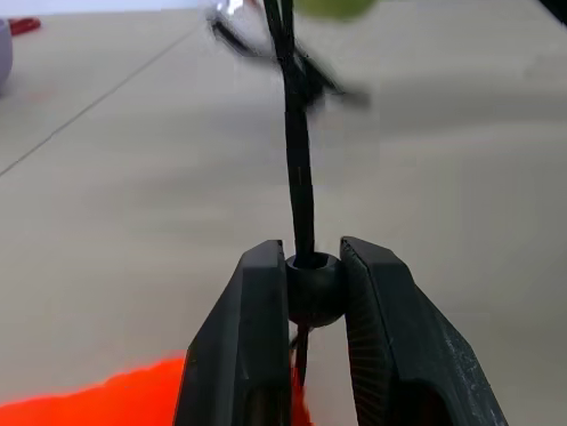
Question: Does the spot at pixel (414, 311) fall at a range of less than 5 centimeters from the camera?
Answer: no

